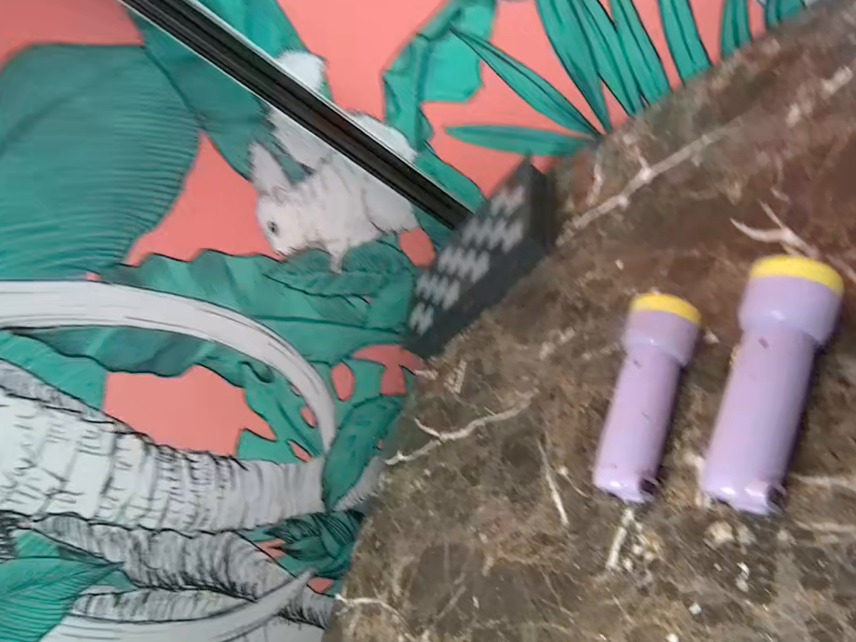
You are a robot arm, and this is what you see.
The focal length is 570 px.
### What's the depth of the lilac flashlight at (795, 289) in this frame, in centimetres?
Around 28.5 centimetres.

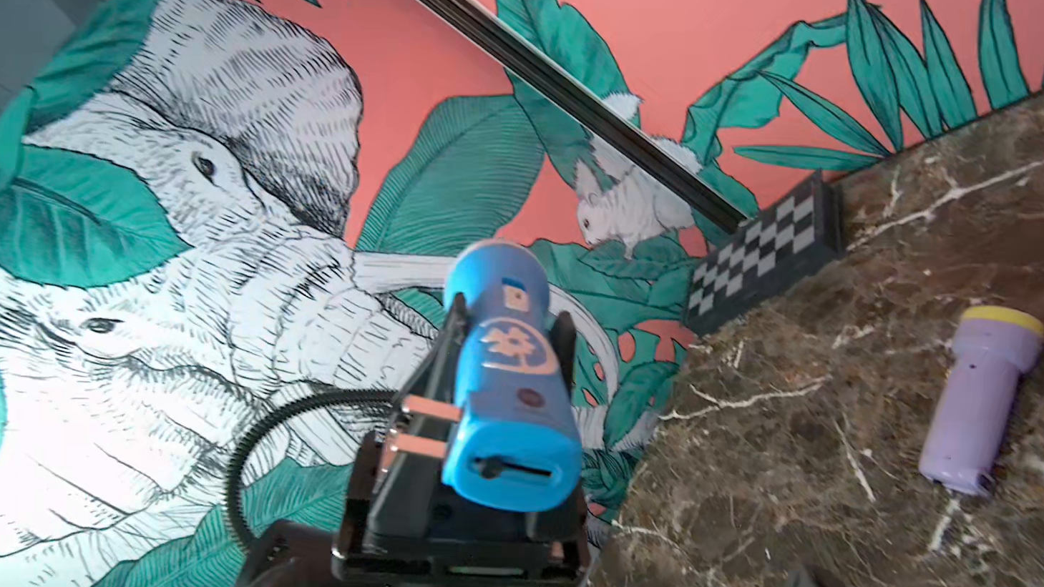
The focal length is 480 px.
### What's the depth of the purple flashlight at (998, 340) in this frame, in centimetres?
Around 33.1 centimetres.

